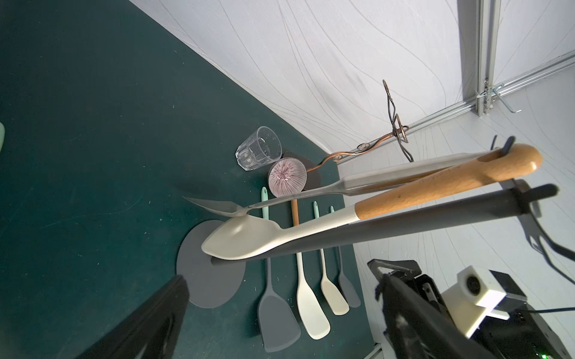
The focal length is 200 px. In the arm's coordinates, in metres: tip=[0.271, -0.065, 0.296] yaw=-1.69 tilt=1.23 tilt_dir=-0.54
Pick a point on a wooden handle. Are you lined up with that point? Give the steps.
Wooden handle: at (436, 183)
Spot straight below the gripper: (114, 301)
Gap right in the picture: about 0.099 m
Gap up in the picture: about 0.067 m
Picture right, in the arm's axes = (cos(yaw), sin(yaw)) = (cos(-1.69), sin(-1.69)) = (-0.119, -0.993)
Picture up, in the arm's axes = (-sin(yaw), cos(yaw)) = (0.993, -0.119)
Move = gap right * picture right + gap up * picture up = 0.099 * (-0.119, -0.993) + 0.067 * (0.993, -0.119) = (0.055, -0.106) m
Target = tip + move = (0.271, -0.065) + (0.055, -0.106) = (0.326, -0.171) m
Length of the move = sqrt(0.055^2 + (-0.106)^2) = 0.119 m
Lined up (within 0.02 m)? 0.119 >= 0.02, so no
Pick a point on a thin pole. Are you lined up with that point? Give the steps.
Thin pole: at (405, 217)
Spot straight below the gripper: (114, 301)
Gap right in the picture: about 0.123 m
Gap up in the picture: about 0.057 m
Picture right, in the arm's axes = (cos(yaw), sin(yaw)) = (cos(-1.69), sin(-1.69)) = (-0.119, -0.993)
Picture up, in the arm's axes = (-sin(yaw), cos(yaw)) = (0.993, -0.119)
Move = gap right * picture right + gap up * picture up = 0.123 * (-0.119, -0.993) + 0.057 * (0.993, -0.119) = (0.042, -0.129) m
Target = tip + move = (0.271, -0.065) + (0.042, -0.129) = (0.313, -0.194) m
Length of the move = sqrt(0.042^2 + (-0.129)^2) = 0.136 m
Lined up (within 0.02 m)? 0.136 >= 0.02, so no
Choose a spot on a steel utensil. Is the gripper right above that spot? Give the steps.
Steel utensil: at (351, 183)
Spot straight below the gripper: (114, 301)
Gap right in the picture: about 0.104 m
Gap up in the picture: about 0.096 m
Picture right, in the arm's axes = (cos(yaw), sin(yaw)) = (cos(-1.69), sin(-1.69)) = (-0.119, -0.993)
Picture up, in the arm's axes = (-sin(yaw), cos(yaw)) = (0.993, -0.119)
Move = gap right * picture right + gap up * picture up = 0.104 * (-0.119, -0.993) + 0.096 * (0.993, -0.119) = (0.083, -0.115) m
Target = tip + move = (0.271, -0.065) + (0.083, -0.115) = (0.354, -0.180) m
Length of the move = sqrt(0.083^2 + (-0.115)^2) = 0.142 m
Lined up (within 0.02 m)? 0.142 >= 0.02, so no
